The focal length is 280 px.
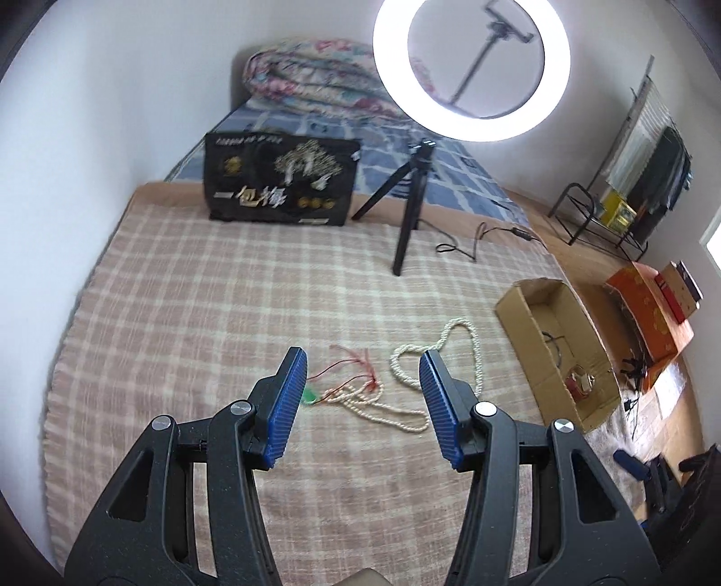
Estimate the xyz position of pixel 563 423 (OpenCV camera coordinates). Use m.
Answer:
(0.063, 0.043, 0.061)

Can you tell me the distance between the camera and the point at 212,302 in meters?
0.308

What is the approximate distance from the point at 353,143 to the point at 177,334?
1.138 ft

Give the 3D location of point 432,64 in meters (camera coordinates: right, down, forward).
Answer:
(0.393, -1.208, 1.143)

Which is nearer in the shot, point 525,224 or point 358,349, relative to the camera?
point 358,349

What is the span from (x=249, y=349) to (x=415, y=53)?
62.74 inches

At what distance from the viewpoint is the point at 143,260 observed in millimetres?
313

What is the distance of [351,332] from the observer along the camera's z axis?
334 mm

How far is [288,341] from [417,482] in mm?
213

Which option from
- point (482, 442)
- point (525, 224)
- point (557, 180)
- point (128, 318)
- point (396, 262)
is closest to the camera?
point (482, 442)

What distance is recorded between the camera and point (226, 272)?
1.124 feet

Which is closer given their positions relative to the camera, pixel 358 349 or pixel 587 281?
pixel 358 349

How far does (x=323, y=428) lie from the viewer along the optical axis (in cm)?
25.1

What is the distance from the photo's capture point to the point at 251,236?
0.398 m

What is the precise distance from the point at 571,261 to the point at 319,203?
1716 mm

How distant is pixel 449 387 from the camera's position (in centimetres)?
8.8

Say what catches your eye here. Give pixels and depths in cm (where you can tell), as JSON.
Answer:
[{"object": "clothes rack", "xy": [640, 158]}, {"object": "pink checked blanket", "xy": [216, 316], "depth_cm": 29.7}]

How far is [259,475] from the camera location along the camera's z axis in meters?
0.202
